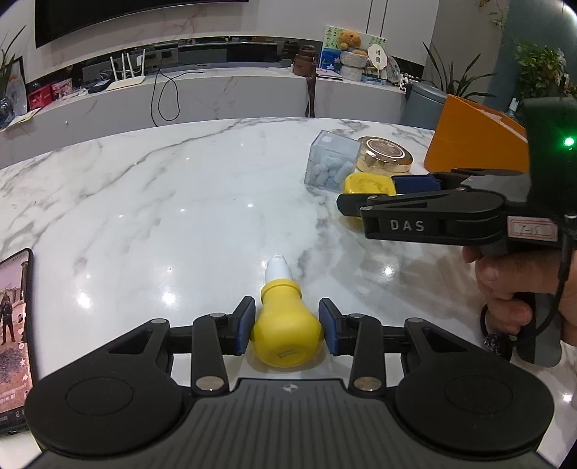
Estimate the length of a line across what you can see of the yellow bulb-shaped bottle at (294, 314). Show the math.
Actual span ≈ 2.9 cm
Edges: (261, 307), (318, 320)
Span in the image = √((318 − 261)² + (320 − 307)²) = 58 px
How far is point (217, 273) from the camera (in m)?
0.186
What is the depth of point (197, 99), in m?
1.088
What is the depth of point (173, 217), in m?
0.221
